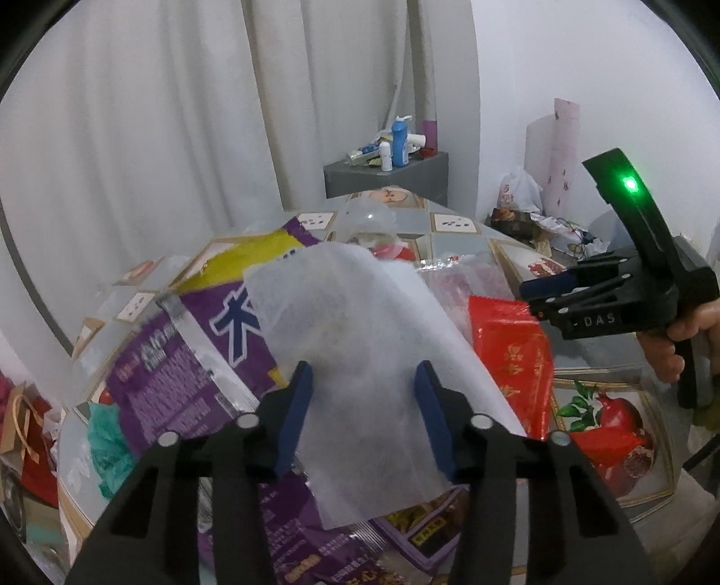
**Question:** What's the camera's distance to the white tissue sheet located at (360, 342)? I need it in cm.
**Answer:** about 12.2 cm

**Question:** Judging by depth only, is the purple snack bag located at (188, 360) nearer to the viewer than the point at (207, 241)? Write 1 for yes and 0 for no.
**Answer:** 1

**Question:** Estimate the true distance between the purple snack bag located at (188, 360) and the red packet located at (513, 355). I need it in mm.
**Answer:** about 173 mm

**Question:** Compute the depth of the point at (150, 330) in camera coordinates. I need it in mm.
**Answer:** about 118 mm

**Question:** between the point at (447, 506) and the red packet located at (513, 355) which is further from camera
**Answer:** the red packet located at (513, 355)

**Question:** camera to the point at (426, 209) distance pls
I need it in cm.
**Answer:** about 40.1 cm

